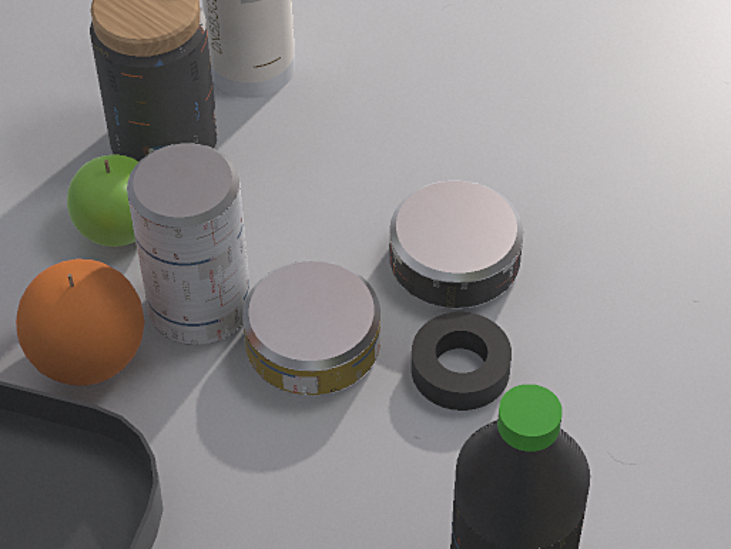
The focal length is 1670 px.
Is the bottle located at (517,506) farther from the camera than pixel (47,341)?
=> No.
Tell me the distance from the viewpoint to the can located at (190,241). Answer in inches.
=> Roughly 38.2 in.
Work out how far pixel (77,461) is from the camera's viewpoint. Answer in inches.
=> Roughly 39.2 in.
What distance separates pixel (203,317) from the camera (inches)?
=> Roughly 40.4 in.
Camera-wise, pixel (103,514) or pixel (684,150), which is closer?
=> Pixel (103,514).
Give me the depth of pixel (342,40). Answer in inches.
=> Roughly 48.2 in.
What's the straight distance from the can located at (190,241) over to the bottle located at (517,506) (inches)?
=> Roughly 10.5 in.
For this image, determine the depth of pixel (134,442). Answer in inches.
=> Roughly 38.9 in.
